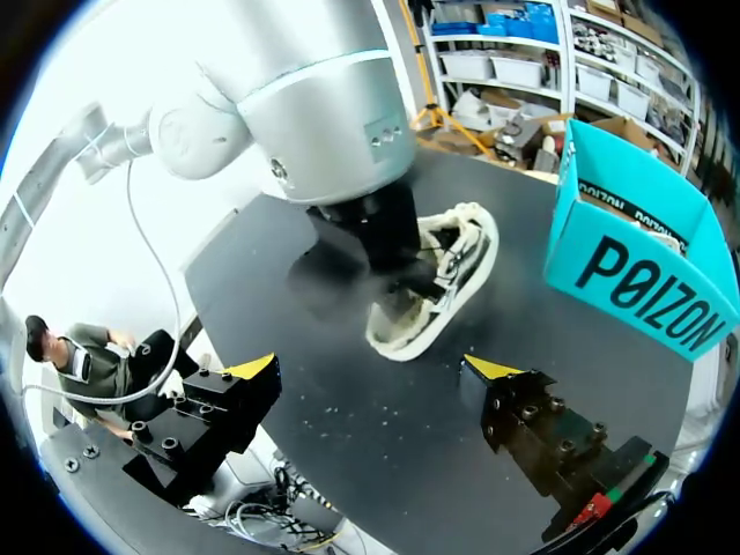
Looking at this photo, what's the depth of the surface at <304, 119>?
Approximately 10.0 cm
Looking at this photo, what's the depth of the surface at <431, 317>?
Approximately 27.5 cm
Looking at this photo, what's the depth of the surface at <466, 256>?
Approximately 27.7 cm
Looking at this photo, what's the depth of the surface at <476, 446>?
Approximately 20.7 cm
